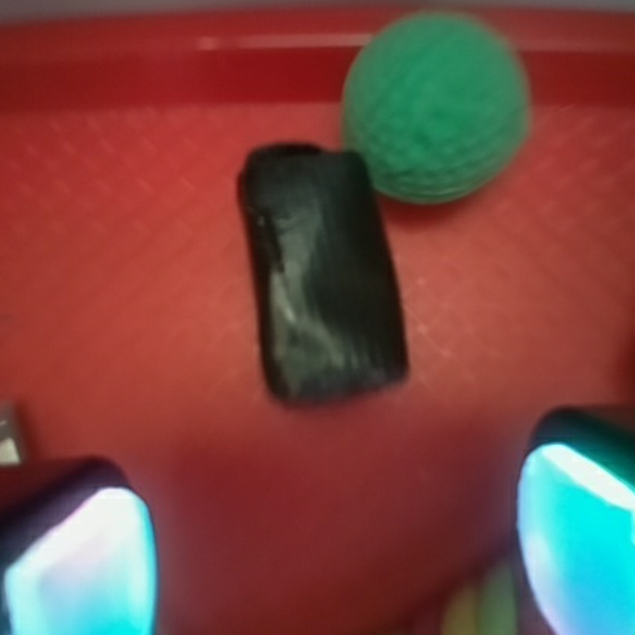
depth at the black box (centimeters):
8.0
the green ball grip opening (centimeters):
3.7
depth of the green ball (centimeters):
9.4
